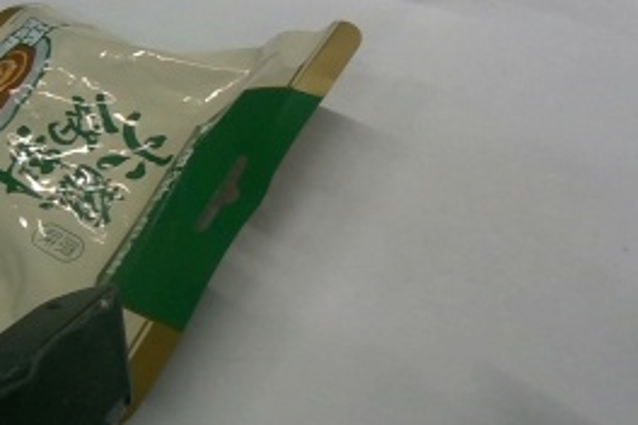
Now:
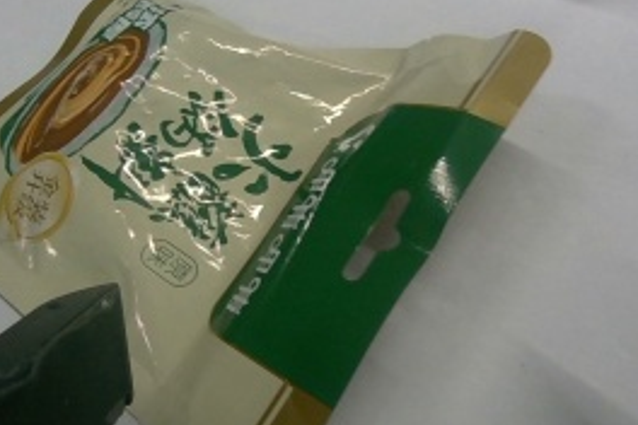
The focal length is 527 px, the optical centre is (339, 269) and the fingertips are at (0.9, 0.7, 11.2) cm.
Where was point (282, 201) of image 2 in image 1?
[155, 182]
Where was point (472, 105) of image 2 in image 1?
[297, 82]
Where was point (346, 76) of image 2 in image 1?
[211, 73]
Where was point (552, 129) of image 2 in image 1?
[386, 105]
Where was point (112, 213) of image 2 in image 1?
[5, 205]
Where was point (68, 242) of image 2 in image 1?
out of view
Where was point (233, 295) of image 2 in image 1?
[112, 262]
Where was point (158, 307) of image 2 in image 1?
[49, 281]
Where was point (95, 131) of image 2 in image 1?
out of view
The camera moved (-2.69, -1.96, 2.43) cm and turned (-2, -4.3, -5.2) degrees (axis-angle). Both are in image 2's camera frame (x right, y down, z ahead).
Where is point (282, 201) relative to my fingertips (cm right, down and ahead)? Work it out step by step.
Same point in image 1: (155, 182)
Lens distortion: small
Without the rotation = (155, 182) rotated by (2, 4.3, 5.2) degrees = (206, 151)
Shift in x = 206 - 282 = -76 px
Pixels from centre = 206 - 339 = -133 px
Depth = (focal length · move right - pixels from centre · move ahead) / shift = (527 · (-2.69) - (-133) · 2.43) / (-76) = (-1417.63 - (-323.19)) / (-76) = -1094.44 / (-76) = 14.4 cm
Right of the camera = (x - centre x) · depth / focal length = (282 - 339) · 14.4 / 527 = -1.6 cm
Down from the camera = (y - centre y) · depth / focal length = (201 - 269) · 14.4 / 527 = -1.9 cm
Offset = (right, down, depth) - fingertips = (-1.6, -1.9, 14.4) - (0.9, 0.7, 11.2) = (-2.5, -2.6, 3.2) cm
Between the fingers? no
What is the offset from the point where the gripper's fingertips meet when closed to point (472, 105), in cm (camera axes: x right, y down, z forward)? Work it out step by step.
Same point in image 1: (297, 82)
Lens distortion: small
Without the rotation = (297, 82) rotated by (2, 4.3, 5.2) degrees = (354, 60)
Shift in x = 354 - 472 = -118 px
Pixels from centre = 354 - 339 = 15 px
Depth = (focal length · move right - pixels from centre · move ahead) / shift = (527 · (-2.69) - 15 · 2.43) / (-118) = (-1417.63 - 36.45) / (-118) = -1454.08 / (-118) = 12.3 cm
Right of the camera = (x - centre x) · depth / focal length = (472 - 339) · 12.3 / 527 = 3.1 cm
Down from the camera = (y - centre y) · depth / focal length = (105 - 269) · 12.3 / 527 = -3.8 cm
Offset = (right, down, depth) - fingertips = (3.1, -3.8, 12.3) - (0.9, 0.7, 11.2) = (2.2, -4.5, 1.1) cm
Between the fingers? no
